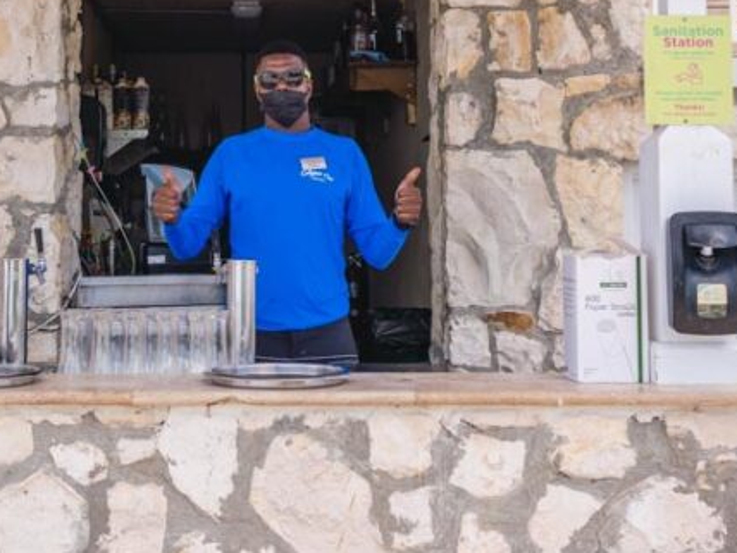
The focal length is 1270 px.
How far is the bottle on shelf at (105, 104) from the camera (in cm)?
684.8
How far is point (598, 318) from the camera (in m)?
3.498
